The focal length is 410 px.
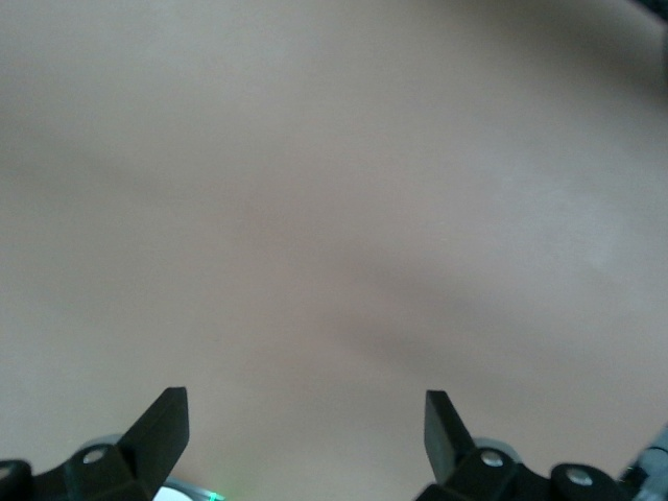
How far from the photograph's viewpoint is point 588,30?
0.48 m

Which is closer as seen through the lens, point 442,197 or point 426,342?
point 442,197

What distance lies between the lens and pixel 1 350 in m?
0.59

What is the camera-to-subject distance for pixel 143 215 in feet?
1.76

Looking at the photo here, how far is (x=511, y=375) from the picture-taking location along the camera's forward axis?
0.62 meters

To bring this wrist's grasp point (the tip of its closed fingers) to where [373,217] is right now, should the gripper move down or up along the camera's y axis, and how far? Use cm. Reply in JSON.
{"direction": "up", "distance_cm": 10.6}

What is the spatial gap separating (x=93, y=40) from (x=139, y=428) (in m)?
0.52

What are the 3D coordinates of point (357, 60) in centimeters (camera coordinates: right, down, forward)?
(2.5, -23.4, 48.9)

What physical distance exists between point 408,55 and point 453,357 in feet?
1.40

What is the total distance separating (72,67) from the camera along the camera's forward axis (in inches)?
19.07

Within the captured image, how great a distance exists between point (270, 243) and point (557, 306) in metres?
0.43

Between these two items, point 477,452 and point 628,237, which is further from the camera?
point 628,237

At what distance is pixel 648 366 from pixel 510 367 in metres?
0.22

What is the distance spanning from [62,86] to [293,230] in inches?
13.13

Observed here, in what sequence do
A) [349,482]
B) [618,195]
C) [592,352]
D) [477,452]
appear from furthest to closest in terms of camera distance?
[349,482] > [592,352] > [618,195] > [477,452]

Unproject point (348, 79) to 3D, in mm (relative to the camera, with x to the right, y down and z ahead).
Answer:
(14, -212, 495)

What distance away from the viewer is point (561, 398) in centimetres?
63.4

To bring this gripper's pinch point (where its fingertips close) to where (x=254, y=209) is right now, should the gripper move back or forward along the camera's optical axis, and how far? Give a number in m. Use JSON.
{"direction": "forward", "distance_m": 0.375}

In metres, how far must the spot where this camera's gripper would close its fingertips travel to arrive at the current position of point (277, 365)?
0.46

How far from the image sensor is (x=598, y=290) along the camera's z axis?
58.4 centimetres

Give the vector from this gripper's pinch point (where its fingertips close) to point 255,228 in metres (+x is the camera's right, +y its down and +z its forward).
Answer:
(-0.099, -0.092, 0.382)

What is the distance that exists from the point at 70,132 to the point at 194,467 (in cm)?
53.8

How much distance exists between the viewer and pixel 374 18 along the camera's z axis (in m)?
0.48

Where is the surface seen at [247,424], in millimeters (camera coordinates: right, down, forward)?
(-140, 272, 636)

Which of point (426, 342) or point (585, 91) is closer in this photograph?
point (585, 91)

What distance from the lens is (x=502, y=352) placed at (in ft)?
2.00

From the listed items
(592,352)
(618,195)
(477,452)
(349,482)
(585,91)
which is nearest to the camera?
(477,452)
